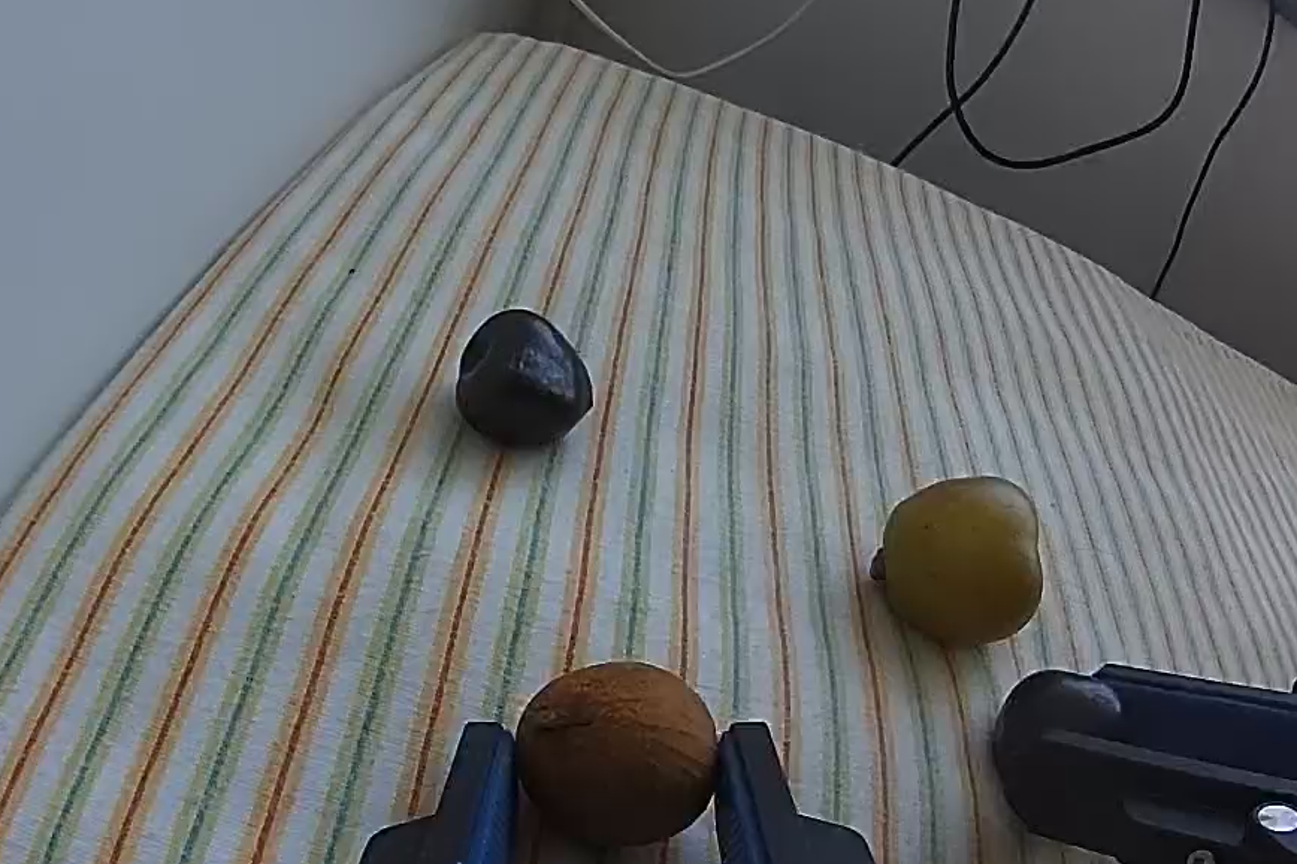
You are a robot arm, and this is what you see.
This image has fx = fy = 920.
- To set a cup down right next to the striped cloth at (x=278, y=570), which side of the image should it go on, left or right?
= left
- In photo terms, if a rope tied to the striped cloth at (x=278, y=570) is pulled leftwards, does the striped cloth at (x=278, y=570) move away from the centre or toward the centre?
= away from the centre
